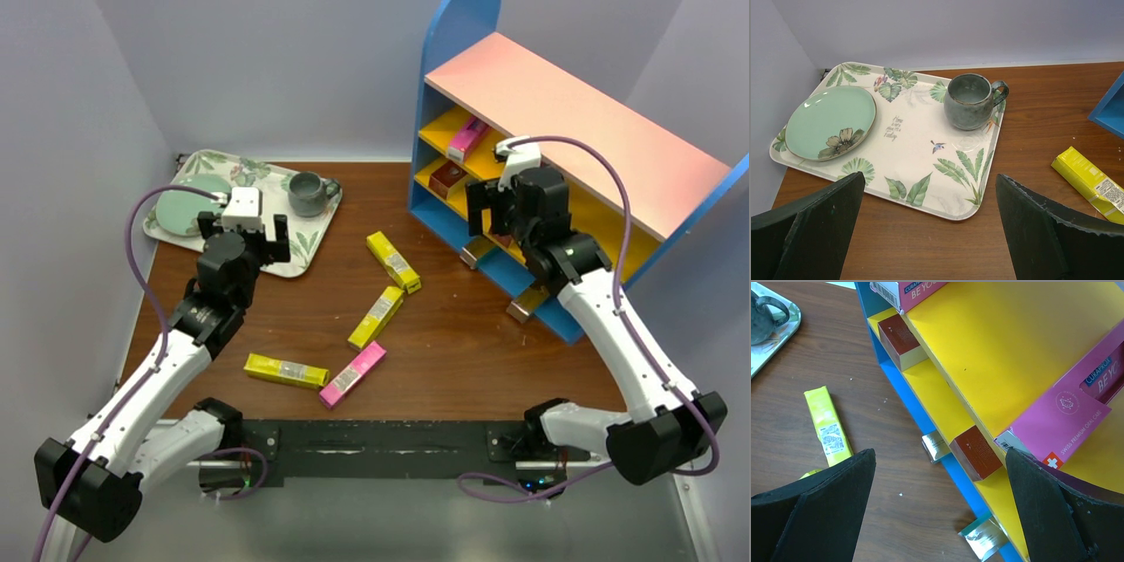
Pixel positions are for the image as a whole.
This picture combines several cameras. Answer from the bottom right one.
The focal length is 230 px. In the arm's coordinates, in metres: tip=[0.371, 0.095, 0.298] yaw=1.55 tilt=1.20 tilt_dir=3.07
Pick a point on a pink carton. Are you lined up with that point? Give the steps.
Pink carton: pixel (1059, 419)
Going straight down, the gripper lands at: (924, 484)
Offset right in the image: about 0.071 m
Offset up in the image: about 0.017 m
Image right, in the arm's axes = (cos(yaw), sin(yaw)) = (cos(1.55), sin(1.55)) = (0.021, 1.000)
Image up, in the arm's axes = (-sin(yaw), cos(yaw)) = (-1.000, 0.021)
Move = offset right * image right + offset up * image up = 0.071 * (0.021, 1.000) + 0.017 * (-1.000, 0.021) = (-0.016, 0.071) m
New position = tip + move = (0.371, 0.095) + (-0.016, 0.071) = (0.355, 0.166) m
Length of the move = sqrt((-0.016)^2 + 0.071^2) = 0.073 m
Lined up (within 0.02 m)? 0.073 >= 0.02, so no
